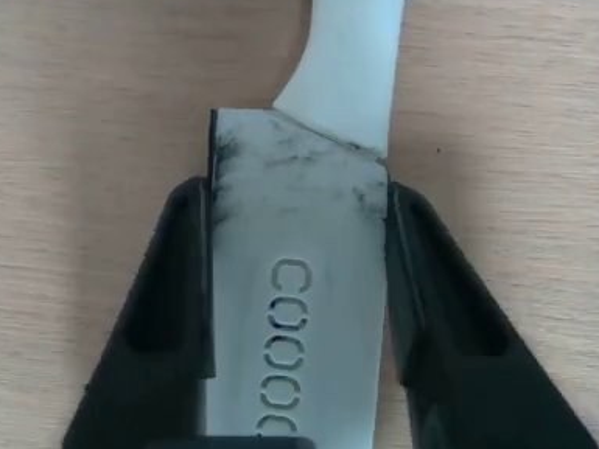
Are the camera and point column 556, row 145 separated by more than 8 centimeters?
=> Yes
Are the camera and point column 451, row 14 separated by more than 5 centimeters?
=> Yes
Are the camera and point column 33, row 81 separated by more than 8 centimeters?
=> Yes
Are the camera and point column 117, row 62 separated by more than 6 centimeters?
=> Yes
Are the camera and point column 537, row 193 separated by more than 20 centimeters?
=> No
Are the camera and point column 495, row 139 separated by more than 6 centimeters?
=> Yes
